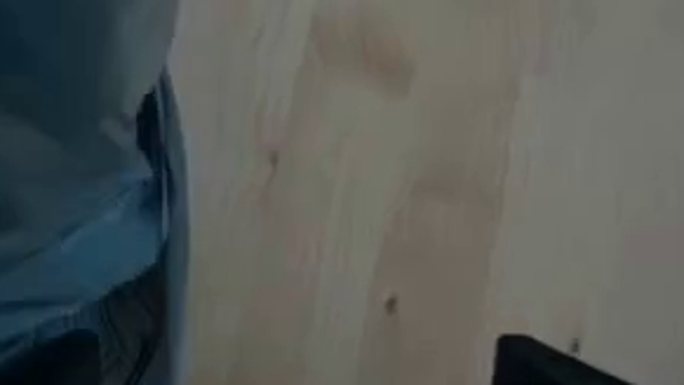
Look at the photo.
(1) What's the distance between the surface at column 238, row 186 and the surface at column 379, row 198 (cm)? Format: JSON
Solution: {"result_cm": 5.4}
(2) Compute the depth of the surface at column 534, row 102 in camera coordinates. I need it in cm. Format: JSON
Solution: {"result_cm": 32.1}
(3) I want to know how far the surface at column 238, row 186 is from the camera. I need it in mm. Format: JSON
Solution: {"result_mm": 283}
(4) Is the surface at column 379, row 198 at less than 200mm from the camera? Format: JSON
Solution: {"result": false}
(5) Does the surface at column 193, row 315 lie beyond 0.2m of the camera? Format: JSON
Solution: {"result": true}
